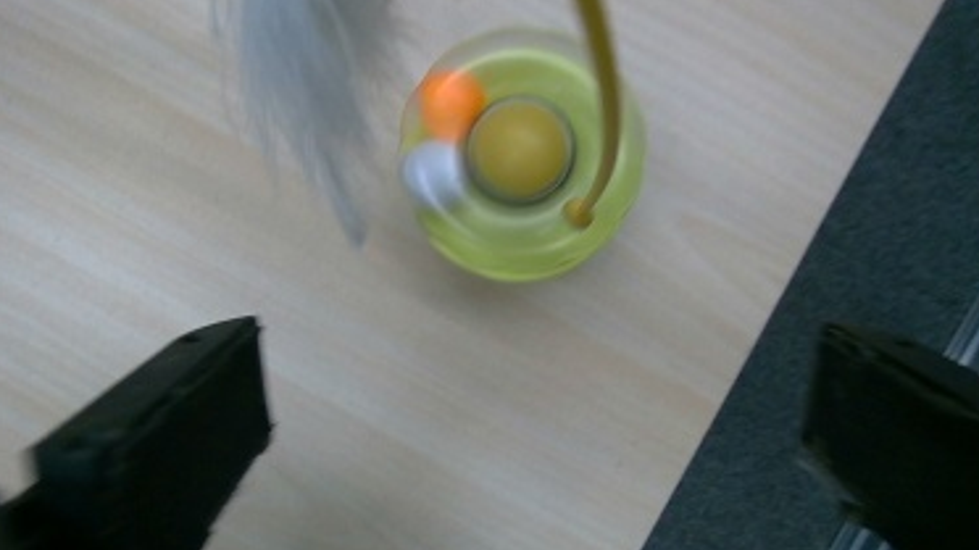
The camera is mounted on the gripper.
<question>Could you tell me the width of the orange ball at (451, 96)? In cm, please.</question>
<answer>2.1</answer>
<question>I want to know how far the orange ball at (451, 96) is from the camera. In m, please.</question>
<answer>0.194</answer>
